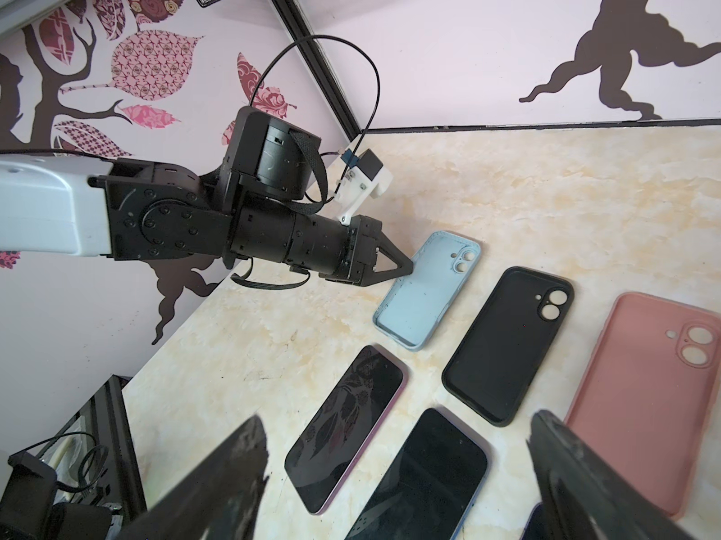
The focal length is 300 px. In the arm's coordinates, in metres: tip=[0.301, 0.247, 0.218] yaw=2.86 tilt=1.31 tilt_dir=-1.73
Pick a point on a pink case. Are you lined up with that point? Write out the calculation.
Pink case: at (645, 396)
Going straight down, the gripper lands at: (506, 524)
Error right in the picture: about 0.124 m
Error up in the picture: about 0.064 m
Picture right, in the arm's axes = (cos(yaw), sin(yaw)) = (cos(2.86), sin(2.86)) = (-0.961, 0.278)
Picture up, in the arm's axes = (-sin(yaw), cos(yaw)) = (-0.278, -0.961)
Move = error right * picture right + error up * picture up = 0.124 * (-0.961, 0.278) + 0.064 * (-0.278, -0.961) = (-0.137, -0.027) m
New position = tip + move = (0.301, 0.247) + (-0.137, -0.027) = (0.164, 0.220) m
Distance to move = sqrt((-0.137)^2 + (-0.027)^2) = 0.140 m
Lined up (within 0.02 m)? 0.140 >= 0.02, so no
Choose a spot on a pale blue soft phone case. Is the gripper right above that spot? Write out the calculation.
Pale blue soft phone case: at (411, 310)
Going straight down, the gripper lands at: (506, 524)
Error right in the picture: about -0.064 m
Error up in the picture: about 0.198 m
Picture right, in the arm's axes = (cos(yaw), sin(yaw)) = (cos(2.86), sin(2.86)) = (-0.961, 0.278)
Picture up, in the arm's axes = (-sin(yaw), cos(yaw)) = (-0.278, -0.961)
Move = error right * picture right + error up * picture up = -0.064 * (-0.961, 0.278) + 0.198 * (-0.278, -0.961) = (0.006, -0.208) m
New position = tip + move = (0.301, 0.247) + (0.006, -0.208) = (0.307, 0.039) m
Distance to move = sqrt(0.006^2 + (-0.208)^2) = 0.208 m
Lined up (within 0.02 m)? 0.208 >= 0.02, so no
